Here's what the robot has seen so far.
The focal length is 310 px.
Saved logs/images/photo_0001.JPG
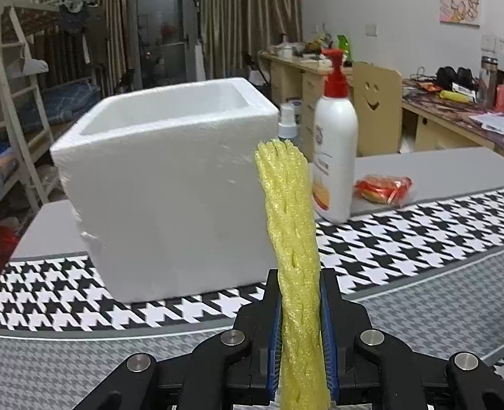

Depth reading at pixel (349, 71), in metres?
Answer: approx. 1.71 m
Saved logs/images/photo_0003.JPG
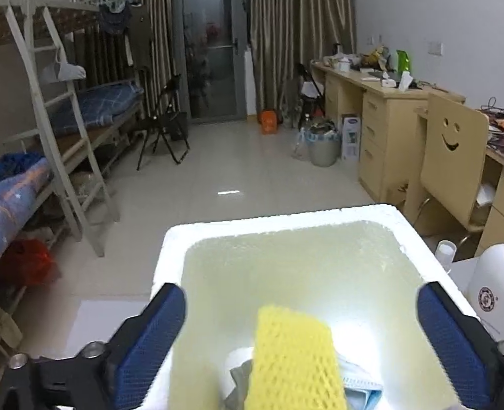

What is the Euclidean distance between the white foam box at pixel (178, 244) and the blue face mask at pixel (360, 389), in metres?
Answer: approx. 0.17 m
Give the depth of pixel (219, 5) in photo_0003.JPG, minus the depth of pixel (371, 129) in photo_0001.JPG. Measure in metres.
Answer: 1.87 m
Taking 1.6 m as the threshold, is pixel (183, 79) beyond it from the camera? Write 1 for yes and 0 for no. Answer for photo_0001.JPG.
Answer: 1
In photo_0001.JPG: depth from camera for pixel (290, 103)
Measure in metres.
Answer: approx. 2.48 m
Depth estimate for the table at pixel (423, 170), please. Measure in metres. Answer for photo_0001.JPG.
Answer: approx. 0.47 m
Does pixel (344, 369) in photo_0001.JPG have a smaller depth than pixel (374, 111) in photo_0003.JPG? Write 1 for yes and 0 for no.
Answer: 1
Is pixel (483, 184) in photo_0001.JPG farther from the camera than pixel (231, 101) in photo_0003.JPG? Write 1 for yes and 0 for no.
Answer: 0
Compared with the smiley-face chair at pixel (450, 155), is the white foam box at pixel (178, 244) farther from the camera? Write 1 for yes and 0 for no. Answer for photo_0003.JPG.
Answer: 0
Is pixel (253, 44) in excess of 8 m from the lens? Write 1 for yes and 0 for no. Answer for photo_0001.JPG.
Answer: 0
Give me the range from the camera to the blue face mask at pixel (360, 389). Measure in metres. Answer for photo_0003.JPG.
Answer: approx. 0.20 m
